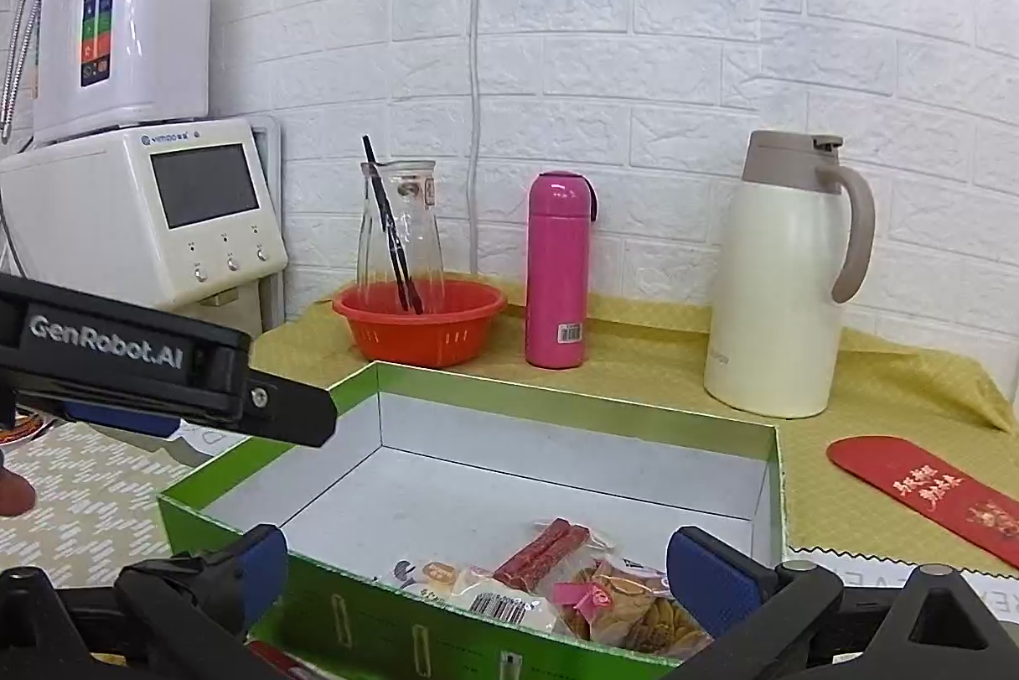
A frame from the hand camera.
[request] How much does the pink bottle at (x=563, y=203) measure along its longest side?
a) 203 mm
b) 51 mm
c) 26 mm
d) 102 mm
[reply] a
[request] Planning a pinch grasp on the pink bottle at (x=563, y=203): how wide is it?
a) 110 mm
b) 63 mm
[reply] b
[request] What's farther from the viewpoint: the pink bottle at (x=563, y=203) or the green box at (x=437, y=464)?
a) the green box
b) the pink bottle
[reply] b
